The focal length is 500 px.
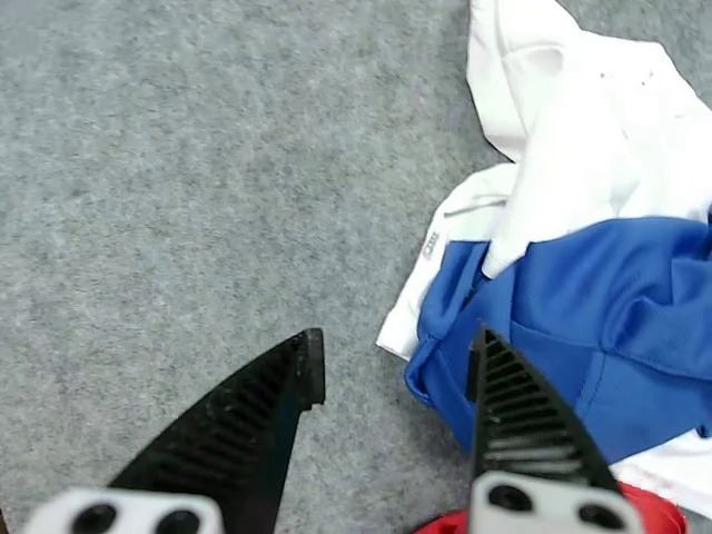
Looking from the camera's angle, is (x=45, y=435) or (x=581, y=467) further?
(x=45, y=435)

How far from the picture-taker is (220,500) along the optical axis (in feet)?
0.26

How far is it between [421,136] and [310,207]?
0.07 m

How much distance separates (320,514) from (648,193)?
0.721 ft

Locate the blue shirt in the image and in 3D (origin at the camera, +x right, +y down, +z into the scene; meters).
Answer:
(579, 324), at (0.089, 0.024, 0.191)

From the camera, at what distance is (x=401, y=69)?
252 millimetres

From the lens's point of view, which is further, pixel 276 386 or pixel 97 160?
pixel 97 160

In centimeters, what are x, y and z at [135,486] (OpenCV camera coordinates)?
(-3.3, 3.6, 8.0)

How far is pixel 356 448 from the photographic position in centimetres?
25.6

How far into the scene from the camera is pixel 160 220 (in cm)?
24.5

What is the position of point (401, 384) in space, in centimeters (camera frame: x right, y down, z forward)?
(2.9, 6.3, 25.8)

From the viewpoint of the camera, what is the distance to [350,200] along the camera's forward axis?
0.824 ft

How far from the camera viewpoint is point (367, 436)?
25.7cm

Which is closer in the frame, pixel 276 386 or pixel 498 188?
pixel 276 386

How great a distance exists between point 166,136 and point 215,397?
6.95 inches

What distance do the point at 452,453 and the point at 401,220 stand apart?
122 mm

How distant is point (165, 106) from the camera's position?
0.797 feet

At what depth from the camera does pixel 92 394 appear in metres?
0.24
